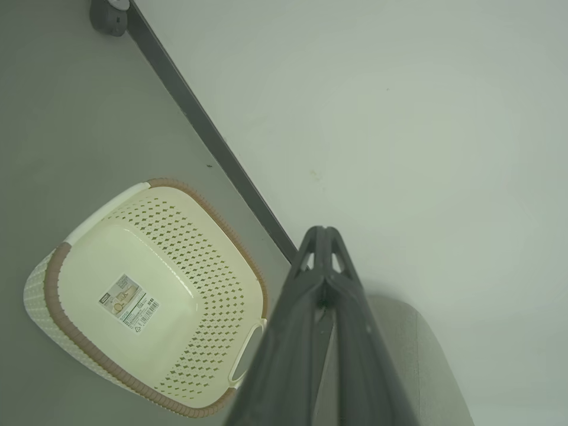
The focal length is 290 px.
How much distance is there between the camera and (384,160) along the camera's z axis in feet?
1.892

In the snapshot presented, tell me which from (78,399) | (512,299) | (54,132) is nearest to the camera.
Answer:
(78,399)

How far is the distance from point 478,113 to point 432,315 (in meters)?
0.533

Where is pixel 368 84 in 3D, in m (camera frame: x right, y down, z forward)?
(0.155, -0.234, 0.517)

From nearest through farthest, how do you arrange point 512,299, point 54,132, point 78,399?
point 78,399
point 54,132
point 512,299

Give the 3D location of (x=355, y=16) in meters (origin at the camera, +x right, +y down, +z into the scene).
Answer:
(0.118, -0.325, 0.472)

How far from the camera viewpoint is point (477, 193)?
53.4cm

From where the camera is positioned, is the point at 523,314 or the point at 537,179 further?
the point at 523,314

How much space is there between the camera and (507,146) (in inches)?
18.60

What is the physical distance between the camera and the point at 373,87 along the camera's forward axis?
20.33 inches

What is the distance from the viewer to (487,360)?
74.3 centimetres

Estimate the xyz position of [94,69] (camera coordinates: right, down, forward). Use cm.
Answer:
(-35.1, -26.8, 57.8)

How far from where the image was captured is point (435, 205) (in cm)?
58.5

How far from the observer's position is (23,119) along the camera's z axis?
0.461 m

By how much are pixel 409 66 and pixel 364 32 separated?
0.316 ft

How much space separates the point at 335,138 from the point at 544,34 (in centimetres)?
36.3

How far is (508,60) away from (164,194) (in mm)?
562

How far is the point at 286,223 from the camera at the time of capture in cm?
74.2

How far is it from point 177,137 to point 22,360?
1.543 feet

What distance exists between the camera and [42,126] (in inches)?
18.82

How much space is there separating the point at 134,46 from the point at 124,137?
0.227 m

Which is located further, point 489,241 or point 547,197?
point 489,241

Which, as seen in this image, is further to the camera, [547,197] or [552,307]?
[552,307]
